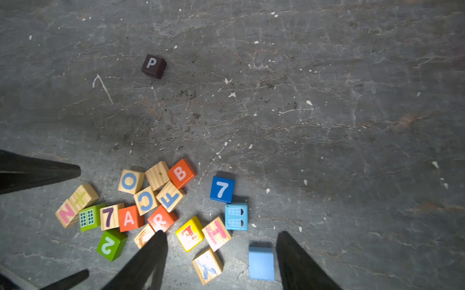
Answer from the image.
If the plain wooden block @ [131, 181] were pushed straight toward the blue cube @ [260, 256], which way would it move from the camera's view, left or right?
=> right
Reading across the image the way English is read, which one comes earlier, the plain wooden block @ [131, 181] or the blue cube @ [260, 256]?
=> the plain wooden block
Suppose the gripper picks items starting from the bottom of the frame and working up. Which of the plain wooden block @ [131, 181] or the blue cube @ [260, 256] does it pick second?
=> the plain wooden block
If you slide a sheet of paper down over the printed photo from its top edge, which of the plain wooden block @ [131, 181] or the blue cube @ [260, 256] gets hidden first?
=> the plain wooden block
